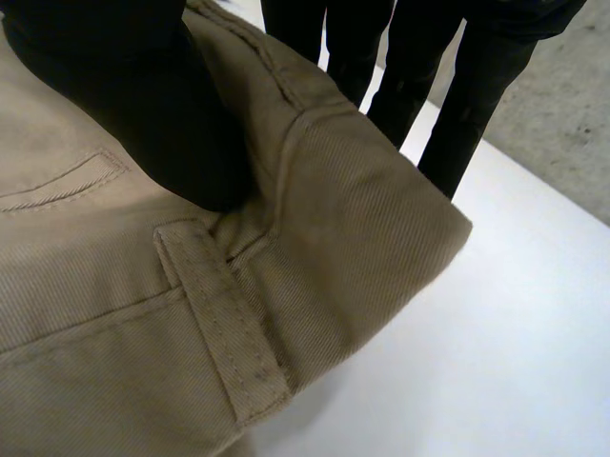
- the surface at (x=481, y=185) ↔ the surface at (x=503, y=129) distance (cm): 16
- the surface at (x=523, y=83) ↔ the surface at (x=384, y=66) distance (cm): 21
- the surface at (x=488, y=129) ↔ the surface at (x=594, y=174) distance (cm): 14
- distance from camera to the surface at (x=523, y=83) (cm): 49
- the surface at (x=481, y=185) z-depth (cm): 41
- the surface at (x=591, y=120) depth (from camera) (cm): 46
